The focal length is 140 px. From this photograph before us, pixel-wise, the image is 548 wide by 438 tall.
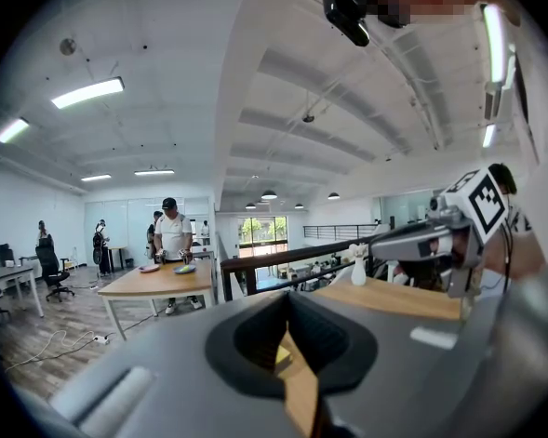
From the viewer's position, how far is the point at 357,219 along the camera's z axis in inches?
231.93

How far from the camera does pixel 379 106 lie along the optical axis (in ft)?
7.11

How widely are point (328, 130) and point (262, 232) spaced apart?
16.062 ft

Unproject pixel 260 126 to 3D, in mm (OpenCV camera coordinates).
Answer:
(-359, -2247, 3039)

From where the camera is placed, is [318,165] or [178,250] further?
[318,165]

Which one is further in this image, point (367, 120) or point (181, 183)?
point (181, 183)

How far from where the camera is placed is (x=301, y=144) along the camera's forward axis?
4217 millimetres

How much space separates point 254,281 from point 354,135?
477.2 centimetres

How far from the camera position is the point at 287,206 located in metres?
6.98

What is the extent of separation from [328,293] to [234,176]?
5532 millimetres

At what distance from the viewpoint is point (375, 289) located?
28.68 inches

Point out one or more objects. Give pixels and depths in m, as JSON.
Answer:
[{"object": "person", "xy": [172, 238], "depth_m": 1.745}]

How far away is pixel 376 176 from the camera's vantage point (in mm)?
5093

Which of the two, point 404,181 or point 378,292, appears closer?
point 378,292

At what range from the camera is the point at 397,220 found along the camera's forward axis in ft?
17.99

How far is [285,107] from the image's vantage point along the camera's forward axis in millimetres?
2659

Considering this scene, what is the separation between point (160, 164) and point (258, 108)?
411.9cm

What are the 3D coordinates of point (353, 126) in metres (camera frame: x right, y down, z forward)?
(2.136, -2.592, 3.116)
